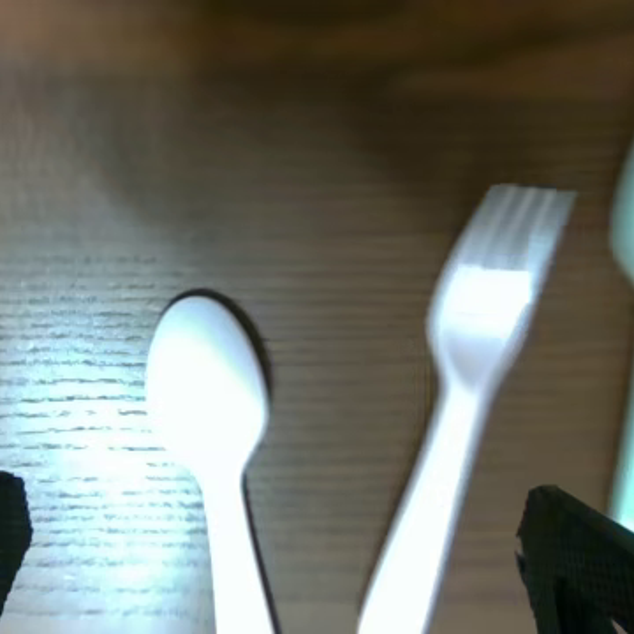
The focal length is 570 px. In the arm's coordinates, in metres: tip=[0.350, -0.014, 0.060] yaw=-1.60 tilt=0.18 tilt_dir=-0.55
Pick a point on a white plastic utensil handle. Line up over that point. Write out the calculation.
White plastic utensil handle: at (398, 606)
Where the gripper would land: (248, 371)
Error right in the picture: about 0.051 m
Error up in the picture: about -0.088 m
Picture right, in the arm's axes = (cos(yaw), sin(yaw)) = (cos(-1.60), sin(-1.60)) = (-0.029, -1.000)
Picture up, in the arm's axes = (-sin(yaw), cos(yaw)) = (1.000, -0.029)
Move = error right * picture right + error up * picture up = 0.051 * (-0.029, -1.000) + (-0.088) * (1.000, -0.029) = (-0.089, -0.048) m
Target = tip + move = (0.350, -0.014) + (-0.089, -0.048) = (0.261, -0.062) m
Length of the move = sqrt((-0.089)^2 + (-0.048)^2) = 0.101 m
Already lined up (within 0.02 m)? 0.101 >= 0.02, so no
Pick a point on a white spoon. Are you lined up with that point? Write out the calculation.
White spoon: at (206, 388)
Where the gripper would land: (248, 371)
Error right in the picture: about -0.012 m
Error up in the picture: about -0.004 m
Picture right, in the arm's axes = (cos(yaw), sin(yaw)) = (cos(-1.60), sin(-1.60)) = (-0.029, -1.000)
Picture up, in the arm's axes = (-sin(yaw), cos(yaw)) = (1.000, -0.029)
Move = error right * picture right + error up * picture up = -0.012 * (-0.029, -1.000) + (-0.004) * (1.000, -0.029) = (-0.004, 0.012) m
Target = tip + move = (0.350, -0.014) + (-0.004, 0.012) = (0.346, -0.002) m
Length of the move = sqrt((-0.004)^2 + 0.012^2) = 0.013 m
Lined up (within 0.02 m)? 0.013 < 0.02, so yes
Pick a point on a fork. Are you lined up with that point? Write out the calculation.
Fork: at (495, 270)
Where the gripper would land: (248, 371)
Error right in the picture: about 0.068 m
Error up in the picture: about 0.029 m
Picture right, in the arm's axes = (cos(yaw), sin(yaw)) = (cos(-1.60), sin(-1.60)) = (-0.029, -1.000)
Picture up, in the arm's axes = (-sin(yaw), cos(yaw)) = (1.000, -0.029)
Move = error right * picture right + error up * picture up = 0.068 * (-0.029, -1.000) + 0.029 * (1.000, -0.029) = (0.027, -0.069) m
Target = tip + move = (0.350, -0.014) + (0.027, -0.069) = (0.377, -0.083) m
Length of the move = sqrt(0.027^2 + (-0.069)^2) = 0.074 m
Lined up (within 0.02 m)? 0.074 >= 0.02, so no
